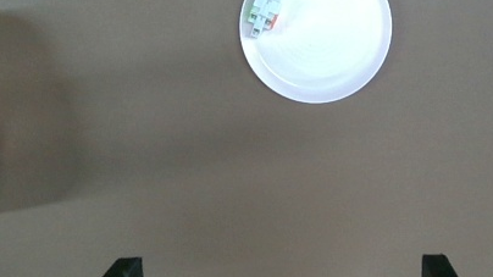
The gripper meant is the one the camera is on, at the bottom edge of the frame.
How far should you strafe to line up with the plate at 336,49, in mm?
43 to the right
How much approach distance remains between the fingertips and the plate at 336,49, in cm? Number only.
44
